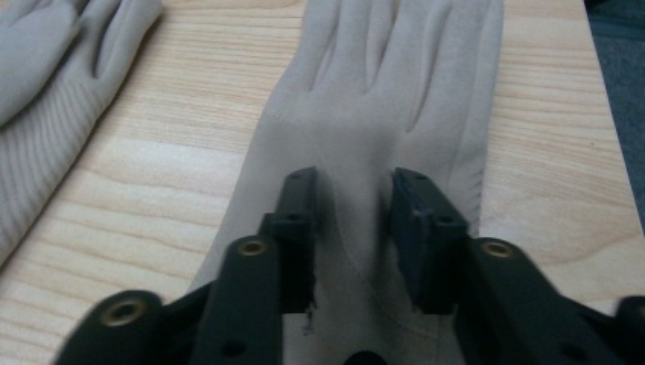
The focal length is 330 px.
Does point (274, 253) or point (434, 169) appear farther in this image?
point (434, 169)

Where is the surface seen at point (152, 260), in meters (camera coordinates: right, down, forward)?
(-0.058, 0.027, 0.113)

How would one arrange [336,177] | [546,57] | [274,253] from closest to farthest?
[274,253] < [336,177] < [546,57]

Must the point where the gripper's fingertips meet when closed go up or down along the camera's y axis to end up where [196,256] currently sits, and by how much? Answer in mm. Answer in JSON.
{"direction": "down", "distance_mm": 19}

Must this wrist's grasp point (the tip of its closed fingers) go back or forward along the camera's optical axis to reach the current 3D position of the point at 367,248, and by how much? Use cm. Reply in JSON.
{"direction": "back", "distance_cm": 2.1}

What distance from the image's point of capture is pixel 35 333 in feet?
0.343

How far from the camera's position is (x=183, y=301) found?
63mm

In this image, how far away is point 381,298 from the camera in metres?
0.086

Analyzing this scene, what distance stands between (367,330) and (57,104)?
14.7 centimetres

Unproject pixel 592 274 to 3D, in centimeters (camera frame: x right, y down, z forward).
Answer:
(8.7, 3.0, 10.6)

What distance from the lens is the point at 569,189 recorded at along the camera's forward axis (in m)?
0.119

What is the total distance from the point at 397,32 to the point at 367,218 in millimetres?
92

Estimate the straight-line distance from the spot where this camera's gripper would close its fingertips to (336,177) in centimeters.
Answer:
1.5

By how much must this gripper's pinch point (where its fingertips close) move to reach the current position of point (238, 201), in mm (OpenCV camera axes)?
(-39, 1, 8)

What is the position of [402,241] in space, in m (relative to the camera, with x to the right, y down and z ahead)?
(0.021, 0.015, 0.084)

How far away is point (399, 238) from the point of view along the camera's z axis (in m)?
0.087

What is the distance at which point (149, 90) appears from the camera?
0.483ft

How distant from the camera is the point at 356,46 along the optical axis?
0.448 ft

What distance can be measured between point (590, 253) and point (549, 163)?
0.113ft

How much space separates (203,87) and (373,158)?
0.089 m

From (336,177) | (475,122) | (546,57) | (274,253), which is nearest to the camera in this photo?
(274,253)

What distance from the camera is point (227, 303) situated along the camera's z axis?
0.177 feet

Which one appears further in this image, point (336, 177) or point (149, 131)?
point (149, 131)

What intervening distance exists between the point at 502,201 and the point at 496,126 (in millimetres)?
33

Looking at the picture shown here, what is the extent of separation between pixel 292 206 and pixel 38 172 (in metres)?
0.115

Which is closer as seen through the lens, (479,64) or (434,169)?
(434,169)

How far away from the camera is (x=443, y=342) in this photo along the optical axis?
0.079 metres
